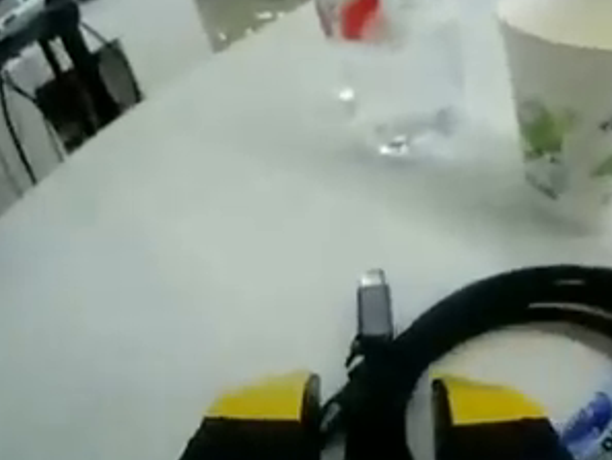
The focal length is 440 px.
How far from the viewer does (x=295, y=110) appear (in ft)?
0.92

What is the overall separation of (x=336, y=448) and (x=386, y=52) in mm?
147

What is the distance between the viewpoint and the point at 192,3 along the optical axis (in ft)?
5.52

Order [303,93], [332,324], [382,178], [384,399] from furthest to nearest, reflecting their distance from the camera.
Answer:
[303,93] → [382,178] → [332,324] → [384,399]

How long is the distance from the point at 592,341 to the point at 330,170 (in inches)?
5.79

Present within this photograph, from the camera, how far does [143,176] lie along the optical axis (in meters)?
0.28

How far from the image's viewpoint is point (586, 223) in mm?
140

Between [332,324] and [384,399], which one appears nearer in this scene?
[384,399]

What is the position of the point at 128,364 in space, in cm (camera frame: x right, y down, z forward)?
(-7.6, 5.7, 16.9)

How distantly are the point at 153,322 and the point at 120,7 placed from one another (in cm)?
180.1

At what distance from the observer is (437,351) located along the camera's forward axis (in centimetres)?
12.6

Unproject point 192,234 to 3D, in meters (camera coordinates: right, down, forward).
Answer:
(-0.058, 0.003, 0.218)

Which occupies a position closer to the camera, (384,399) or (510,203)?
(384,399)

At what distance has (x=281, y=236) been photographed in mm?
196

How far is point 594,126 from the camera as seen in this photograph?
108 mm

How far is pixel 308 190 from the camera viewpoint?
0.697 feet

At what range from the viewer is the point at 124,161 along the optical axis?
30.7 centimetres

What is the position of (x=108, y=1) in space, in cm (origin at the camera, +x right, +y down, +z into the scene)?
(-88.4, -93.2, 154.8)

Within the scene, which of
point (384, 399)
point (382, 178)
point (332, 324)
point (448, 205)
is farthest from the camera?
point (382, 178)

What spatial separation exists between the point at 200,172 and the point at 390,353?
17.8 cm

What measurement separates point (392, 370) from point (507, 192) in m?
0.10

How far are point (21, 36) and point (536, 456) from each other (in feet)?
1.76

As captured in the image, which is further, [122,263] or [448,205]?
[122,263]
